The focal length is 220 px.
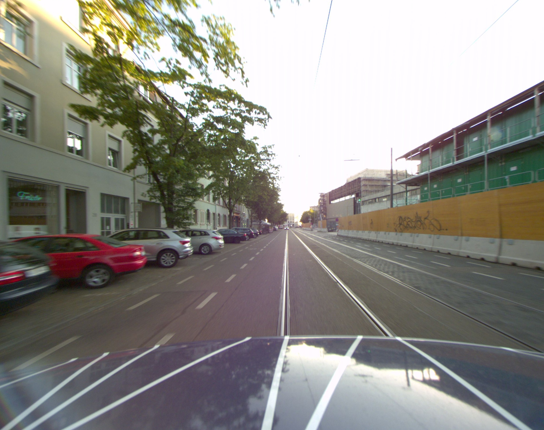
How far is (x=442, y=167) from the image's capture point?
1793 cm

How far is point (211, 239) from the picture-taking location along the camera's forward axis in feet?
41.6

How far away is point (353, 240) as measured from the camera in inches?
902

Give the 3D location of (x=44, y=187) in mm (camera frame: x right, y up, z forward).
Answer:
(-11374, 1328, 11928)

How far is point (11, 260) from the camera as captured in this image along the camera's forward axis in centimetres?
396

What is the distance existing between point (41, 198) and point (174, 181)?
28.4 feet

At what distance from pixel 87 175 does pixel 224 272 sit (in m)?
9.87

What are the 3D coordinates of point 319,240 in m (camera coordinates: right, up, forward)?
(5.61, -2.91, 24.34)

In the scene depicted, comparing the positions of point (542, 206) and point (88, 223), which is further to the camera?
point (88, 223)

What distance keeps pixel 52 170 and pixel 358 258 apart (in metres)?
14.8

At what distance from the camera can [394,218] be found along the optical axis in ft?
54.7

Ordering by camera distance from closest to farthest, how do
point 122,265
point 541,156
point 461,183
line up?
point 122,265 → point 541,156 → point 461,183

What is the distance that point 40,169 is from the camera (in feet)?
33.4

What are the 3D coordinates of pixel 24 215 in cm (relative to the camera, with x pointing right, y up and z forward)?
(-1347, -8, 1292)

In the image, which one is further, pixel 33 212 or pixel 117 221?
pixel 117 221

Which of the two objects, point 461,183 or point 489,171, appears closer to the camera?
point 489,171

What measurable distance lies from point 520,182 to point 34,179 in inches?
981

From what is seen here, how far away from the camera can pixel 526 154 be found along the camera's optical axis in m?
11.8

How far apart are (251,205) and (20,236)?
29414 mm

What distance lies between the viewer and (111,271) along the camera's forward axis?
6.06m

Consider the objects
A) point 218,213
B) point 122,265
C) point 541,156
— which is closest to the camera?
point 122,265

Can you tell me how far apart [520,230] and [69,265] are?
14.4 metres

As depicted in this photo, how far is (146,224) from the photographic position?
18.8m
